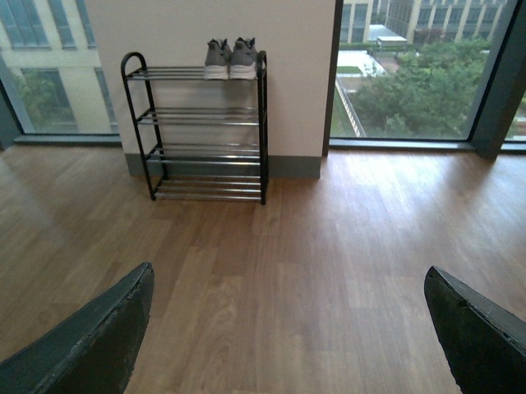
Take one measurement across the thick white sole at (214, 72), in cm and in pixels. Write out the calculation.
Actual size ~ 8.3 cm
Edges: (204, 72), (228, 72)
Size in the image = 228 - 204 = 24 px
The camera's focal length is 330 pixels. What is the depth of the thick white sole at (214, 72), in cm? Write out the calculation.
Depth = focal length * actual size / size in the image = 330 * 8.3 / 24 = 114.1 cm
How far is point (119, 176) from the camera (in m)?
1.466
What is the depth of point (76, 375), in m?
0.065
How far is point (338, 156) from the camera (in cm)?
165.0
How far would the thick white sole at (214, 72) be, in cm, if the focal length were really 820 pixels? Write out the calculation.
Depth = focal length * actual size / size in the image = 820 * 8.3 / 24 = 283.6 cm
